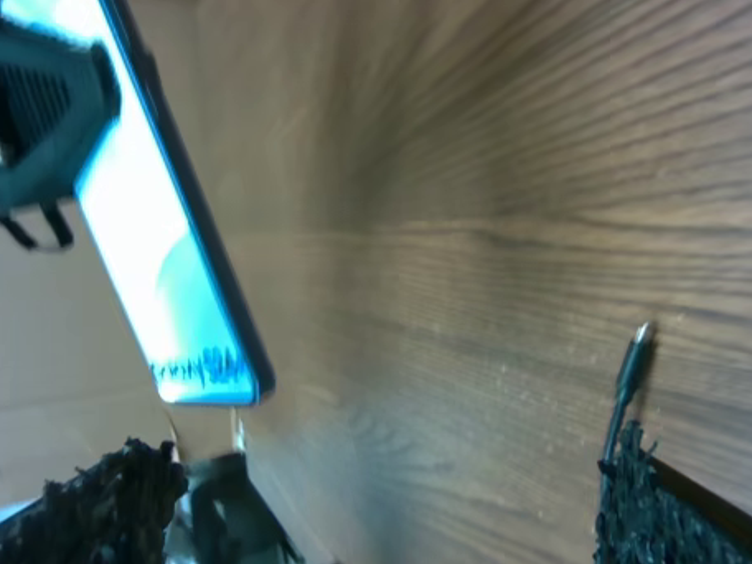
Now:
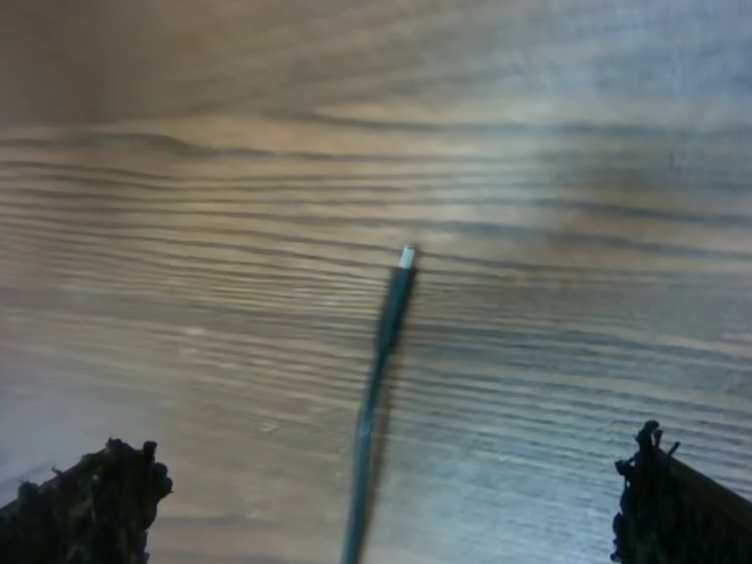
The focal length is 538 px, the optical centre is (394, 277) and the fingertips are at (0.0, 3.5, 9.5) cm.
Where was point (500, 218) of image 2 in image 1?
[723, 307]
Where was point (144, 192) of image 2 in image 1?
[475, 269]
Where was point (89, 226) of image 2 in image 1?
[444, 289]
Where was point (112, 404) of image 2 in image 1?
[456, 413]
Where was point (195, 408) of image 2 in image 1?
[504, 425]
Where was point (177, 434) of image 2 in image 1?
[492, 442]
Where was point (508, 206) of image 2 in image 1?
[730, 297]
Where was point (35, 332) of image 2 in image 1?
[415, 355]
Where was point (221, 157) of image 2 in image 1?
[520, 247]
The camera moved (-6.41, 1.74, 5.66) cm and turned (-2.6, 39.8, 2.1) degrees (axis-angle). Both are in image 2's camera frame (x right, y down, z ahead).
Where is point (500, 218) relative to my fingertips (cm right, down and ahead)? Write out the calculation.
Same point in image 1: (723, 307)
Lens distortion: small
Without the rotation = (723, 307) rotated by (2.6, -39.8, -2.1) degrees = (315, 275)
Disparity in x = 315 − 500 = -185 px
Pixels from centre = 315 − 394 = -79 px
Depth = (focal length × move right − pixels from centre × move ahead) / disparity = (538 × (-6.41) − (-79) × 5.66) / (-185) = (-3448.58 − (-447.14)) / (-185) = -3001.44 / (-185) = 16.2 cm
Right of the camera = (x − centre x) × depth / focal length = (500 − 394) × 16.2 / 538 = 3.2 cm
Down from the camera = (y − centre y) × depth / focal length = (218 − 277) × 16.2 / 538 = -1.8 cm
From the fingertips = (right, down, depth) − fingertips = (3.2, -1.8, 16.2) − (0.0, 3.5, 9.5) = (3.2, -5.3, 6.7) cm
Between the fingers? no
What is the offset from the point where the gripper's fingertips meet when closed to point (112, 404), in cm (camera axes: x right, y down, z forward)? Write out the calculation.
Same point in image 1: (456, 413)
Lens distortion: small
Without the rotation = (456, 413) rotated by (2.6, -39.8, -2.1) degrees = (49, 414)
Disparity in x = 49 − 112 = -63 px
Pixels from centre = 49 − 394 = -345 px
Depth = (focal length × move right − pixels from centre × move ahead) / disparity = (538 × (-6.41) − (-345) × 5.66) / (-63) = (-3448.58 − (-1952.7)) / (-63) = -1495.88 / (-63) = 23.7 cm
Right of the camera = (x − centre x) × depth / focal length = (112 − 394) × 23.7 / 538 = -12.4 cm
Down from the camera = (y − centre y) × depth / focal length = (404 − 277) × 23.7 / 538 = 5.6 cm
From the fingertips = (right, down, depth) − fingertips = (-12.4, 5.6, 23.7) − (0.0, 3.5, 9.5) = (-12.4, 2.1, 14.2) cm
Between the fingers? no
